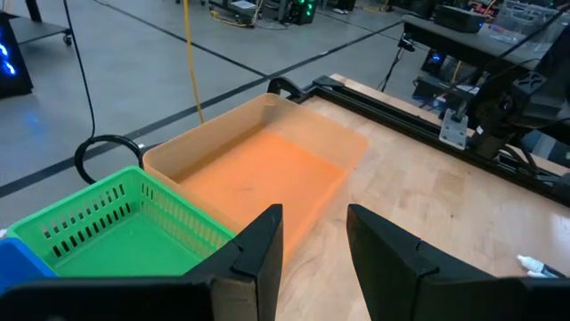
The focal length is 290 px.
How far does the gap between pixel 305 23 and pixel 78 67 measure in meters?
3.237

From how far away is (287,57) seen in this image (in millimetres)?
3146

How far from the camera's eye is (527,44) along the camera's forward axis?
3.037ft

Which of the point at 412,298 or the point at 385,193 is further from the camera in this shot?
the point at 385,193

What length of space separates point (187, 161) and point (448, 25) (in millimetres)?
951

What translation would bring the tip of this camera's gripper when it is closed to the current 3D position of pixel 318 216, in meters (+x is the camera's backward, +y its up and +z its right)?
(-0.246, -0.046, 0.028)

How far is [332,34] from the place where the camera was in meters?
4.259

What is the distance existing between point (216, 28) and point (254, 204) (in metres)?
3.639

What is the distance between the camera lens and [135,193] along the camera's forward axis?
0.305 metres

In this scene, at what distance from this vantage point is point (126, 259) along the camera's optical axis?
0.907 feet

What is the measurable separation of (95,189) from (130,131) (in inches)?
65.39

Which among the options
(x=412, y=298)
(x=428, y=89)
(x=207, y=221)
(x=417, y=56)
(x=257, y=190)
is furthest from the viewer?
(x=417, y=56)

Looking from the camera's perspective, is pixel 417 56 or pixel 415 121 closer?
pixel 415 121

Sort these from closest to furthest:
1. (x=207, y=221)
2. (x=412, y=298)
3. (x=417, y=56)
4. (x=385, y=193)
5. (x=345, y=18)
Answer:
(x=412, y=298)
(x=207, y=221)
(x=385, y=193)
(x=417, y=56)
(x=345, y=18)

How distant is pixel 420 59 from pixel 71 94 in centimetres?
408.8

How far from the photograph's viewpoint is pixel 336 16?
515.7cm

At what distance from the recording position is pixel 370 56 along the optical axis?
3773mm

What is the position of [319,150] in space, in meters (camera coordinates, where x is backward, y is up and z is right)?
(-0.472, 0.022, 0.052)

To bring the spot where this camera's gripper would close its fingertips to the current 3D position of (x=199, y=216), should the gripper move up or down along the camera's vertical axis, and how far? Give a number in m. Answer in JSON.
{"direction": "down", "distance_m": 0.030}

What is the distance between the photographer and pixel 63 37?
2480 mm

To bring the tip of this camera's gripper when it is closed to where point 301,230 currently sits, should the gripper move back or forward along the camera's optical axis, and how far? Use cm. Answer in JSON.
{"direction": "forward", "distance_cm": 20.2}

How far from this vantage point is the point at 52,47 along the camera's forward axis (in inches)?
92.20

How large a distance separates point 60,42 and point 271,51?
193.2 cm

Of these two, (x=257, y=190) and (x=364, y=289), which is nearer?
(x=364, y=289)

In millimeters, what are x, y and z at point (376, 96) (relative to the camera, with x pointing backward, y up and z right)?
(-713, 165, 220)

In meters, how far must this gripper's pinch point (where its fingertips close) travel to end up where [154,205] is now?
0.243

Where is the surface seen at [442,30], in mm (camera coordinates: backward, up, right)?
(-906, 421, 490)
